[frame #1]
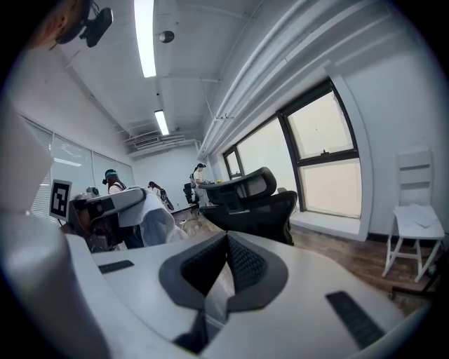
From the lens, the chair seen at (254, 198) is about 44cm away.
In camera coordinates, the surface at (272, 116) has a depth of 156cm.
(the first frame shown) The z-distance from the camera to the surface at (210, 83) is 206cm.
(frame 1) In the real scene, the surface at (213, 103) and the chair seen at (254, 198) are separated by 301cm, point to point.
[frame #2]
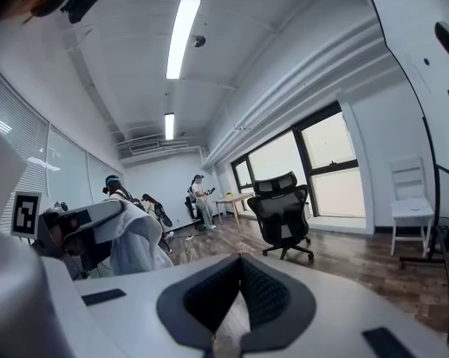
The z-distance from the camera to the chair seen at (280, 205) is 100cm.
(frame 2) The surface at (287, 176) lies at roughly 89cm from the camera.
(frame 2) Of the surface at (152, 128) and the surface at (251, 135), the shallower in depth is the surface at (251, 135).
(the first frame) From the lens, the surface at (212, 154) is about 401cm away.
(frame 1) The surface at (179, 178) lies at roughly 408cm from the camera.
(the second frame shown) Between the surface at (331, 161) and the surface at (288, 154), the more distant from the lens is the surface at (288, 154).
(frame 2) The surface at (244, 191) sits 412cm from the camera.
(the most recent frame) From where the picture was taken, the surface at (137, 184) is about 410cm away.
